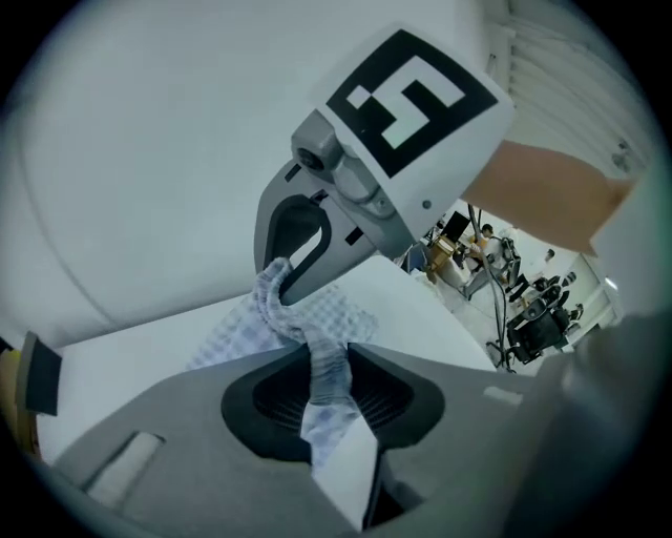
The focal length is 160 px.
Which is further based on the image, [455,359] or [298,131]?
[455,359]

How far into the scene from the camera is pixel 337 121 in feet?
0.23

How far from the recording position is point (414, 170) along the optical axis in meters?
0.06

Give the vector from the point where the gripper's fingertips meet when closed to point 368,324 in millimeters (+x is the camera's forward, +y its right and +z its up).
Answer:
(239, 72, -79)

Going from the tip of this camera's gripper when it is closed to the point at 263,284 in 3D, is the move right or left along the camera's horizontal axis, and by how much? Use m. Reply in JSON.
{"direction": "left", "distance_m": 0.065}

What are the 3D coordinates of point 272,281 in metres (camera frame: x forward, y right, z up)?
(0.128, -0.051, -0.012)

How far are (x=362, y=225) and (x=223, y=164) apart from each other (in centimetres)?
29.4

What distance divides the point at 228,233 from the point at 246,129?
21.9 centimetres

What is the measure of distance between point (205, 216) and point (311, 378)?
34.5 centimetres

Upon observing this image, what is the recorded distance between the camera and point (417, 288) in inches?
19.32

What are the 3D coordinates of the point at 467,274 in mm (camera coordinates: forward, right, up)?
(2492, 2561, -150)

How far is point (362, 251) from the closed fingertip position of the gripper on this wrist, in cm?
6.6

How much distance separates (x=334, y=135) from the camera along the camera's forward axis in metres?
0.07

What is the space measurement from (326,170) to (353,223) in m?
0.04

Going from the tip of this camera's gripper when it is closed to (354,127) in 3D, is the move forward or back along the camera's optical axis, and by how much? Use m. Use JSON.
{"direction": "back", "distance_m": 0.043}

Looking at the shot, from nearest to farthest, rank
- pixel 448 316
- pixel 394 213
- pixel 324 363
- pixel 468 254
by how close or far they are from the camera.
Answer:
pixel 324 363 → pixel 394 213 → pixel 448 316 → pixel 468 254

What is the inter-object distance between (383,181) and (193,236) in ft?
1.21

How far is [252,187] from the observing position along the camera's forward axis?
0.967 ft

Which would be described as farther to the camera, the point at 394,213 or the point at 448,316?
the point at 448,316

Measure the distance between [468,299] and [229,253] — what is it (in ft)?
10.97

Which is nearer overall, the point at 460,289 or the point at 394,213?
the point at 394,213

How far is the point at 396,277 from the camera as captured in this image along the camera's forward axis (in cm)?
50.5

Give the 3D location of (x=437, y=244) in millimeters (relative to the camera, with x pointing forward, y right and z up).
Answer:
(2054, 1511, 329)

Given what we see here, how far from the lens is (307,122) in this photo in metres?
0.08

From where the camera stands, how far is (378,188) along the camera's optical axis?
3.68 inches

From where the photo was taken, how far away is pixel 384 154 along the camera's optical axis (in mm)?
65

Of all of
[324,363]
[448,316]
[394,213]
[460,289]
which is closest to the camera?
[324,363]
